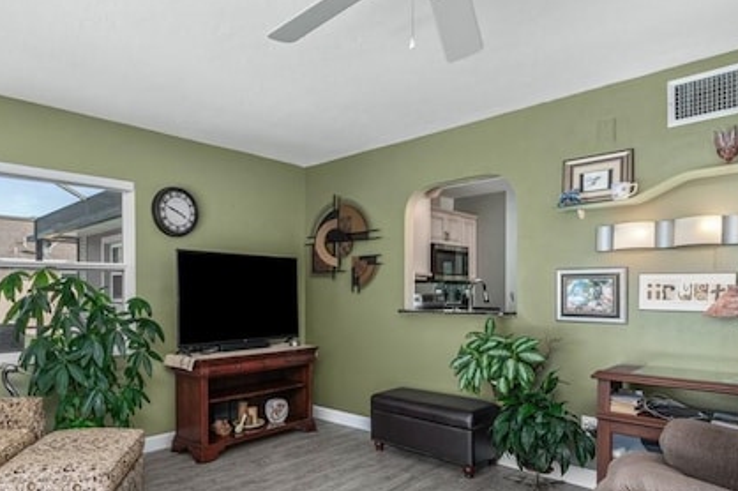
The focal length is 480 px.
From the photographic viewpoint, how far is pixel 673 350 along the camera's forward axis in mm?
3027

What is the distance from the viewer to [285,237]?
4853 mm

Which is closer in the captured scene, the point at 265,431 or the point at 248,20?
the point at 248,20

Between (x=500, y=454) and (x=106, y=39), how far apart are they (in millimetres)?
3530

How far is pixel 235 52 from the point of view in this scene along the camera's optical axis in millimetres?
2653

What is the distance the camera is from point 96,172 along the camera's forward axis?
3448 mm

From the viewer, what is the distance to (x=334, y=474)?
3227mm

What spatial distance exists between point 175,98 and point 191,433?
97.8 inches

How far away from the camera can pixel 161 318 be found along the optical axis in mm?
3751

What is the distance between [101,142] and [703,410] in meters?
4.25

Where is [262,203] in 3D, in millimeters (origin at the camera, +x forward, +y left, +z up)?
(4649, 1080, 397)

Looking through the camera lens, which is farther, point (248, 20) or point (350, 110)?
point (350, 110)

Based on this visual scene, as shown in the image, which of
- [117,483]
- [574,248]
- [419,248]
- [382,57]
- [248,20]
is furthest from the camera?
[419,248]

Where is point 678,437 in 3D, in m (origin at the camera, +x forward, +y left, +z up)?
(2.10, -1.26, -0.80)

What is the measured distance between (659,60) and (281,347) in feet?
10.9

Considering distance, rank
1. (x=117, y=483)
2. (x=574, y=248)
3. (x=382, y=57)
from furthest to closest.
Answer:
(x=574, y=248) → (x=382, y=57) → (x=117, y=483)

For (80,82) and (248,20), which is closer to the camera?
(248,20)

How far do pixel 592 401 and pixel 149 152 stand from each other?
375 centimetres

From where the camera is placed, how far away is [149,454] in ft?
11.3

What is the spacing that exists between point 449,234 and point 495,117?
2164 millimetres

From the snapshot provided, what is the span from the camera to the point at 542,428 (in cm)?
301

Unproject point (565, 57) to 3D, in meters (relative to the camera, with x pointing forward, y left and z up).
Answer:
(2.98, -1.08, 1.05)

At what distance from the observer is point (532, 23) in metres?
2.58
